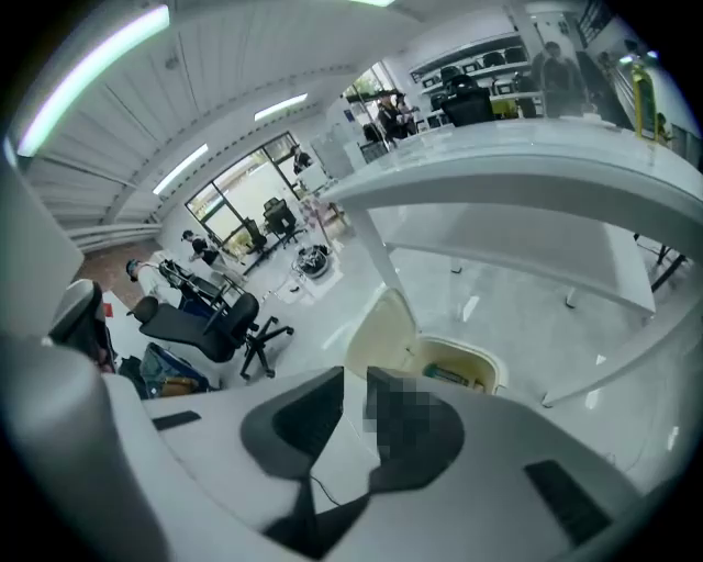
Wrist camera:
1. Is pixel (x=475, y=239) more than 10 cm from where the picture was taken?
yes
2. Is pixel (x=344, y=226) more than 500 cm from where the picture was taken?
no
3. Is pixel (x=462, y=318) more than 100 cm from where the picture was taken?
no
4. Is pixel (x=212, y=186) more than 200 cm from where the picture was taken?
yes
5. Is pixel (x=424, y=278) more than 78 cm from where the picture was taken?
yes
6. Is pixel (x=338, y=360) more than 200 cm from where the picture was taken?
no
